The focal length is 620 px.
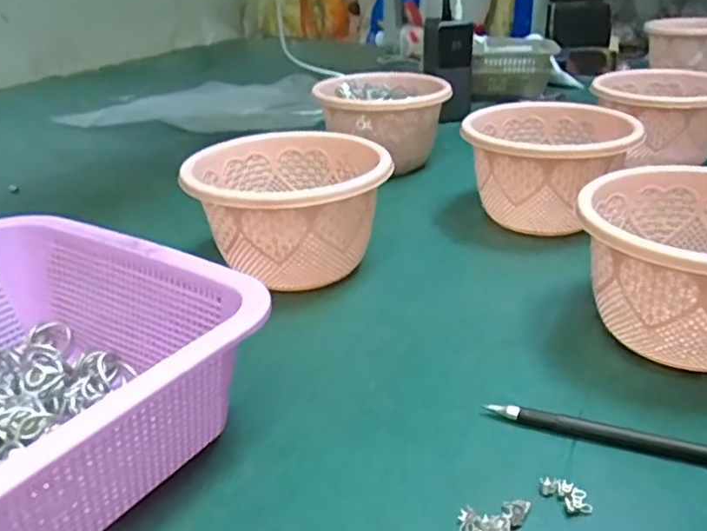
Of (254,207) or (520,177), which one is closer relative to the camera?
(254,207)

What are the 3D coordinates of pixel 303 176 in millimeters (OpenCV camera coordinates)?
(-41, -73, 526)

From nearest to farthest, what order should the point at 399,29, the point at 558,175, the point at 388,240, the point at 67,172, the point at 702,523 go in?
1. the point at 702,523
2. the point at 558,175
3. the point at 388,240
4. the point at 67,172
5. the point at 399,29

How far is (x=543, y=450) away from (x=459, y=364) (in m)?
0.080

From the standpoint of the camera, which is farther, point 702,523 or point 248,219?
point 248,219

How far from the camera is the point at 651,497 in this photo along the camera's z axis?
27.1cm

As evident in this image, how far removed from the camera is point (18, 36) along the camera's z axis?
1851mm

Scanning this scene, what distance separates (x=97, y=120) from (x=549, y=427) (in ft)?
2.613

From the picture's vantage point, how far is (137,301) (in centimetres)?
35.7

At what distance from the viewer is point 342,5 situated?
2.322 m

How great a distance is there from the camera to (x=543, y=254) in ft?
1.603

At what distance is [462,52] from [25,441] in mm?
680

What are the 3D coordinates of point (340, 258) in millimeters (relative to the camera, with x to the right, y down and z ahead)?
(-8, -5, 447)

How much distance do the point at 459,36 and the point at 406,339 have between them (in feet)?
1.681

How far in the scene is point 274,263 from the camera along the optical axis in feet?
1.423

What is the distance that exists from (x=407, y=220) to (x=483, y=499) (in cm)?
32.0

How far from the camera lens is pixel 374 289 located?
1.522 feet

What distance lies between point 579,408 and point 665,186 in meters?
0.177

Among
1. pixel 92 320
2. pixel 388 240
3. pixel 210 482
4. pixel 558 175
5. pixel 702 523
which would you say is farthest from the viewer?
pixel 388 240

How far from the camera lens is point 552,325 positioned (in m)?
0.403

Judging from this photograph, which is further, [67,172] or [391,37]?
[391,37]

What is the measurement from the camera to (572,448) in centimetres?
30.3

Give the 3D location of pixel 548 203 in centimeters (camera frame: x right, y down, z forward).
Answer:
(15.6, -4.9, 48.8)
